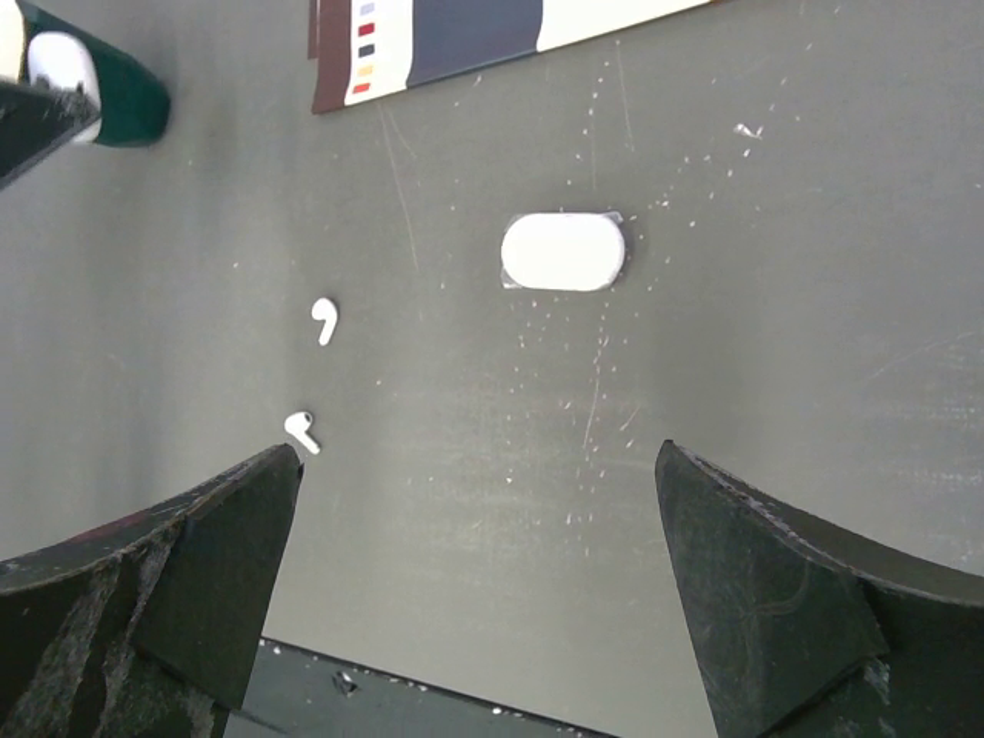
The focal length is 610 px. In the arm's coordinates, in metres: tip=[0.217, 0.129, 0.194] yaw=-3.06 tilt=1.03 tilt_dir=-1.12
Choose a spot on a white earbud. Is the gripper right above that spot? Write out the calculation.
White earbud: at (299, 423)
Where the gripper would land: (660, 431)
Offset right in the picture: about -0.250 m
Offset up in the picture: about -0.002 m
Picture right, in the arm's axes = (cos(yaw), sin(yaw)) = (cos(-3.06), sin(-3.06)) = (-0.997, -0.082)
Picture up, in the arm's axes = (-sin(yaw), cos(yaw)) = (0.082, -0.997)
Move = offset right * picture right + offset up * picture up = -0.250 * (-0.997, -0.082) + (-0.002) * (0.082, -0.997) = (0.249, 0.022) m
Goal = tip + move = (0.217, 0.129) + (0.249, 0.022) = (0.466, 0.151) m
Distance to move = sqrt(0.249^2 + 0.022^2) = 0.250 m
Lined up (within 0.02 m)? 0.250 >= 0.02, so no
